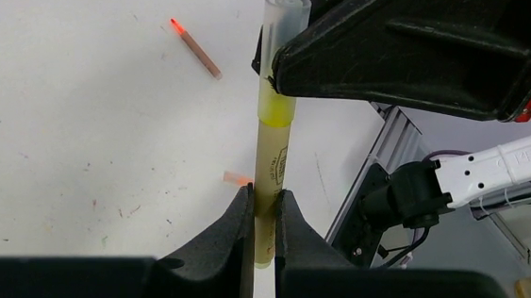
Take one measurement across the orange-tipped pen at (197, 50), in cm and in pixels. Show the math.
Actual size: about 10.8 cm
Endpoints: (171, 19), (220, 77)
Size in the image = sqrt((220 - 171)^2 + (77 - 19)^2) = 76 px
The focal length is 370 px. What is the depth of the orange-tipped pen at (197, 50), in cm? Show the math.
Depth = focal length * actual size / size in the image = 370 * 10.8 / 76 = 52.6 cm
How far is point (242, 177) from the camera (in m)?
0.495
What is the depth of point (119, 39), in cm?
46.6
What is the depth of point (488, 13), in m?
0.115
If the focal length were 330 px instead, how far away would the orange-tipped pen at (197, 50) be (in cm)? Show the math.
Depth = focal length * actual size / size in the image = 330 * 10.8 / 76 = 46.9 cm
